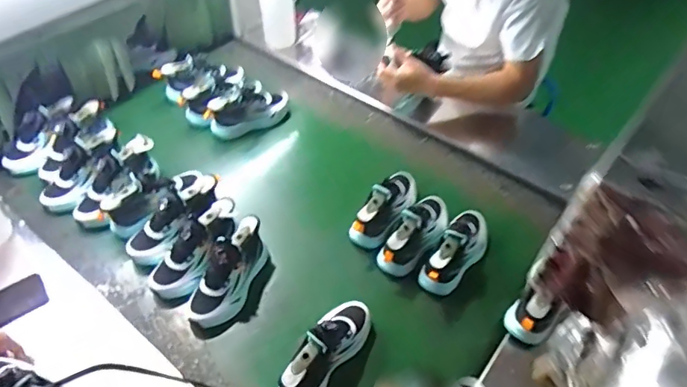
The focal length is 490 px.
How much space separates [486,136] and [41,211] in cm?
107.5

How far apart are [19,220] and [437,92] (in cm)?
97.0

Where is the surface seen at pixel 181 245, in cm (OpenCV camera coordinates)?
(-30.5, 9.8, 91.4)

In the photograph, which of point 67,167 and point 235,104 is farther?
point 235,104

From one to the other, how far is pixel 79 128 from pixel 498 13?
1.01m

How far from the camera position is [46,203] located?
1.05 m

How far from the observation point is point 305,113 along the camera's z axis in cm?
126.7

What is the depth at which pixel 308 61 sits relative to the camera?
145.9 centimetres

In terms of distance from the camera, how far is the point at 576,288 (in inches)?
11.27

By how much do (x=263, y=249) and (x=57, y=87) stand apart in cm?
67.4

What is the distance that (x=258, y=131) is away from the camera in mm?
1236

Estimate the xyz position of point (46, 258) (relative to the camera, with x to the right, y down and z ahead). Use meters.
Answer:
(-0.609, 0.134, 0.995)

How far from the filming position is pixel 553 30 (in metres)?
1.11

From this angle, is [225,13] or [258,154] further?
[225,13]

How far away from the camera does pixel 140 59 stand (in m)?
1.37

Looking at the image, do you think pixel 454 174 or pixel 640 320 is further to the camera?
pixel 454 174

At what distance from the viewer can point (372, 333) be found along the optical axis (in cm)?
87.0

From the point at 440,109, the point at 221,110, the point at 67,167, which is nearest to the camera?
the point at 67,167

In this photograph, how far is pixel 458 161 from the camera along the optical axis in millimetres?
1159

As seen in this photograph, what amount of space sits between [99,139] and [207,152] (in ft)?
0.81

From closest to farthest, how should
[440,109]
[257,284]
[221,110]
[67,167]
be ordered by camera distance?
[257,284] < [67,167] < [221,110] < [440,109]

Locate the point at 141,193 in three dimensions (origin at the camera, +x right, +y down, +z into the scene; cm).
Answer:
(-40.7, -0.1, 97.8)

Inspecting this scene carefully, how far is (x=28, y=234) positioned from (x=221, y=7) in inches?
31.10
